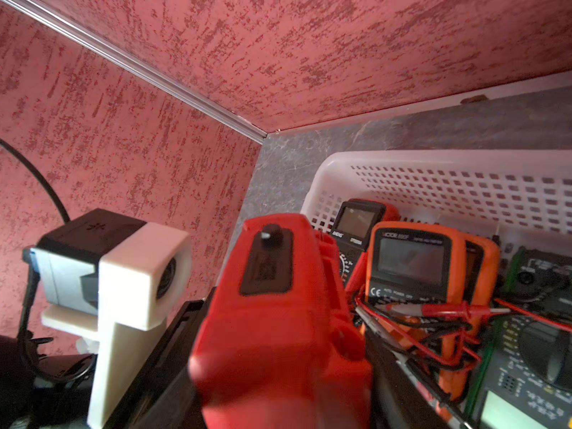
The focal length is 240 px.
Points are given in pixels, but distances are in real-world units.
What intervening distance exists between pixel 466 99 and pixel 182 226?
769 millimetres

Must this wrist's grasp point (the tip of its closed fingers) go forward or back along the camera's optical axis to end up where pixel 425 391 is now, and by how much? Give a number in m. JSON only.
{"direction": "back", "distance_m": 0.026}

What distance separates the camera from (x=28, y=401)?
0.430ft

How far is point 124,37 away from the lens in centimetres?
55.9

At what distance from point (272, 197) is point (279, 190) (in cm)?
3.3

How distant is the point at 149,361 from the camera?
134mm

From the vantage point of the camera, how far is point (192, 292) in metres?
0.841

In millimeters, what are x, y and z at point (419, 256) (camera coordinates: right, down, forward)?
(123, 36, 220)

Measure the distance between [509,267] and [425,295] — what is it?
0.080 m

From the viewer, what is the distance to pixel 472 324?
0.699 feet

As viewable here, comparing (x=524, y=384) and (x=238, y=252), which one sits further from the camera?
(x=524, y=384)

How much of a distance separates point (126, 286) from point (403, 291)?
219 mm

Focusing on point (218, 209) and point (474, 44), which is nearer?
point (474, 44)

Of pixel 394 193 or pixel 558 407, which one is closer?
pixel 558 407

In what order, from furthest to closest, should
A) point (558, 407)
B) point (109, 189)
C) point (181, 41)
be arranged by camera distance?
point (109, 189)
point (181, 41)
point (558, 407)

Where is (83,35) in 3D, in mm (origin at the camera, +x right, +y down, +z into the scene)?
(-497, -410, 589)

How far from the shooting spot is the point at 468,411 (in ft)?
0.699

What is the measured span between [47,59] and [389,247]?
839 millimetres

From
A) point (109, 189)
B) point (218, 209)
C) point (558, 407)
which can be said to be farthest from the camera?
point (218, 209)

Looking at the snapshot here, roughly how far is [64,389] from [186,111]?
0.739 meters

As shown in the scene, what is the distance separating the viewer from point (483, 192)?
221mm

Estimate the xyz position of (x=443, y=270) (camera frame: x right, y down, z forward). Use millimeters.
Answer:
(135, 45, 205)

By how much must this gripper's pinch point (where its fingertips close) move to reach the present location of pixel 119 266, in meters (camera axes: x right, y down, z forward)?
(-0.061, -0.032, -0.009)

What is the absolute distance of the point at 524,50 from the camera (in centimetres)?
25.6

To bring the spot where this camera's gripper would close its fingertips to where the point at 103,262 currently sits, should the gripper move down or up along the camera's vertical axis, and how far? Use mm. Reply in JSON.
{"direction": "up", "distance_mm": 33}

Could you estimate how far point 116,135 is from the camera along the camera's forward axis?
2.177 ft

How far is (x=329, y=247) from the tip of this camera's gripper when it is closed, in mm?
41
